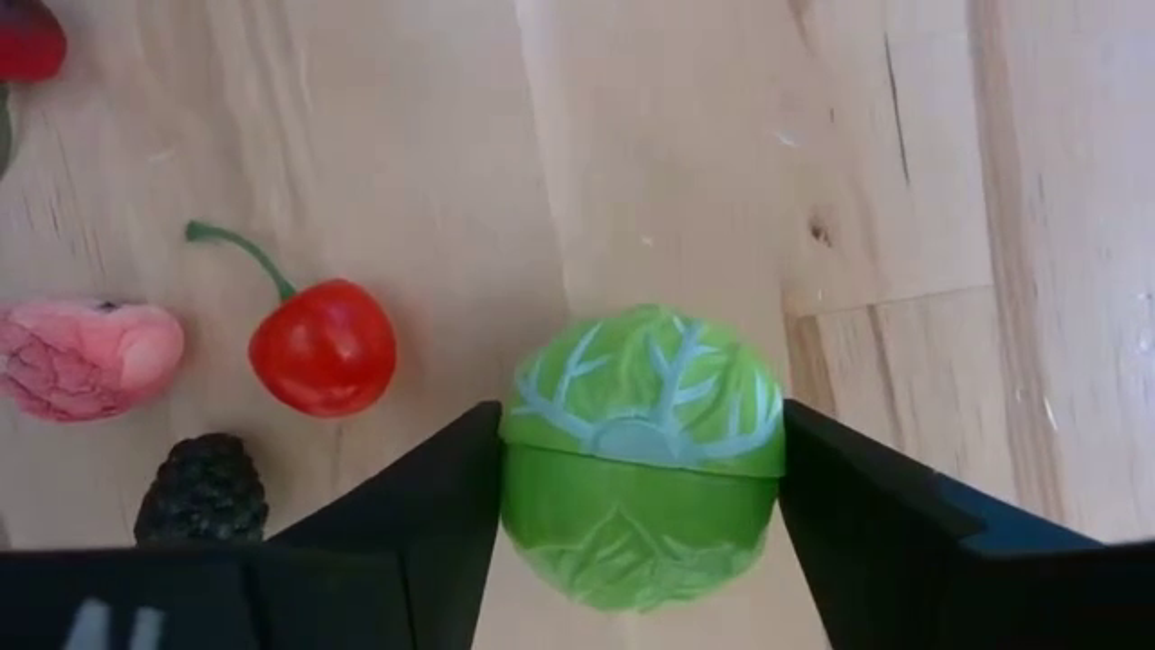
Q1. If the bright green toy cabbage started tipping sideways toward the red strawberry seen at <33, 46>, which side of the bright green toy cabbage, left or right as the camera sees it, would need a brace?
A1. left

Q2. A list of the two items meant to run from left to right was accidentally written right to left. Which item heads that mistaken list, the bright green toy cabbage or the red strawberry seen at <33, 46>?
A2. the bright green toy cabbage

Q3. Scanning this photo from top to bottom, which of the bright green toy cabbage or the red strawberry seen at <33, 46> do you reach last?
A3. the bright green toy cabbage

